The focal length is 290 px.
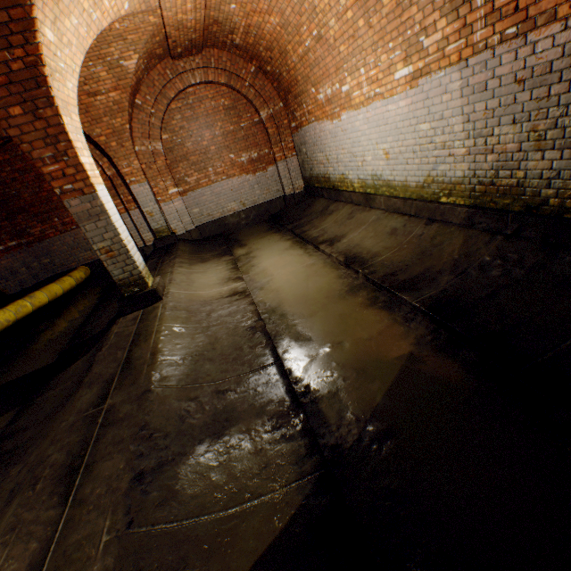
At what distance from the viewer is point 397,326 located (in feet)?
10.6

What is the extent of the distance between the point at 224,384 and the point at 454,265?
3072 mm

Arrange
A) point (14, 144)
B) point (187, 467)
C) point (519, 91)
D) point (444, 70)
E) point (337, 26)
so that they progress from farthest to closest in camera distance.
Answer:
point (14, 144)
point (337, 26)
point (444, 70)
point (519, 91)
point (187, 467)

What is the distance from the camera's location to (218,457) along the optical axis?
218 cm

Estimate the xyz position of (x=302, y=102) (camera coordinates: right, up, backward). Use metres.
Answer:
(0.42, 4.66, -7.25)

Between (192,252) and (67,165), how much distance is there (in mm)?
3913

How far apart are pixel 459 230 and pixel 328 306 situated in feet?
6.67

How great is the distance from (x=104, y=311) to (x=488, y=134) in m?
7.02

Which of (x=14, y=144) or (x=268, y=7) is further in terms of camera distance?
(x=14, y=144)

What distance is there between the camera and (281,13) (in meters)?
5.28

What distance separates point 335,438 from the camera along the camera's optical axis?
2.28m

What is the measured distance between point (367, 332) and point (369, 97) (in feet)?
13.4

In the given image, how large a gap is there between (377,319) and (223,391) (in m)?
1.93

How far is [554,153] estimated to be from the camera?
8.95ft

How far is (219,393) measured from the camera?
2801 millimetres

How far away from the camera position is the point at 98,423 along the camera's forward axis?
2502 millimetres

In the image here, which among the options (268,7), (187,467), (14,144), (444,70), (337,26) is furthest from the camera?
(14,144)

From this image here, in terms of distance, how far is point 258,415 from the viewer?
98.6 inches

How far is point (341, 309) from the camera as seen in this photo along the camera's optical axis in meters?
3.84

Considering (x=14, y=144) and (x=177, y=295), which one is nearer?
(x=177, y=295)

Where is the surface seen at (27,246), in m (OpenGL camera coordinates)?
(-7.75, 1.16, -8.56)

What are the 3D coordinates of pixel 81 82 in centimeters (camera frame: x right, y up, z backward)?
(-440, 438, -616)

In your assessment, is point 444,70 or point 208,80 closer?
point 444,70
